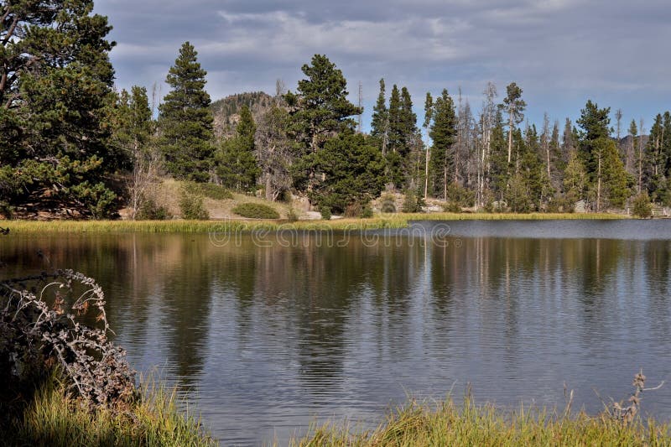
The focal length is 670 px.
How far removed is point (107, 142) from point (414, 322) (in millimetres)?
42580

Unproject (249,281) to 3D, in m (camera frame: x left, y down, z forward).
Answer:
(3.40, 2.29, 26.36)

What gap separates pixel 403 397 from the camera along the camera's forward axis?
11305mm

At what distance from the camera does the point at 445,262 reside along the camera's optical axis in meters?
34.4

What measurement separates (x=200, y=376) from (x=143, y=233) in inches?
1631

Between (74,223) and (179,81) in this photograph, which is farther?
(179,81)

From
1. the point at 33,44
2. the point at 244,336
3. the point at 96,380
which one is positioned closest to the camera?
the point at 96,380

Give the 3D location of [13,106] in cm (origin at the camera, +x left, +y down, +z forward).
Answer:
(2195, -793, 4531)

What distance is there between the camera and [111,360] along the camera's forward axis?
27.1ft

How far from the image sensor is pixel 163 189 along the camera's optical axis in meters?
68.1

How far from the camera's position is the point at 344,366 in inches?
533

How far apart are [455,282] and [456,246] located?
57.5ft

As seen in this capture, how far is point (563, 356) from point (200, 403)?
7951 millimetres

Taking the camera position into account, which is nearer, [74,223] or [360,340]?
[360,340]

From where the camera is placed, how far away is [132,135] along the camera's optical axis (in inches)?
2729

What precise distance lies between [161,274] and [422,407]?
794 inches

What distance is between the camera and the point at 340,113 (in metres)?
68.8

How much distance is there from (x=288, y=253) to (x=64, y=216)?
92.9 ft

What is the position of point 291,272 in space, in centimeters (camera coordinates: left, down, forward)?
(193, 216, 2912)

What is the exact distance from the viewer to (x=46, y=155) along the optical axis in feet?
158

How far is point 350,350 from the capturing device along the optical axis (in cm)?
1486

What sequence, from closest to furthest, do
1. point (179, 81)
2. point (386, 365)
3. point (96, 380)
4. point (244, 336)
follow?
point (96, 380)
point (386, 365)
point (244, 336)
point (179, 81)

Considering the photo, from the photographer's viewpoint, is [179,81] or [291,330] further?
[179,81]
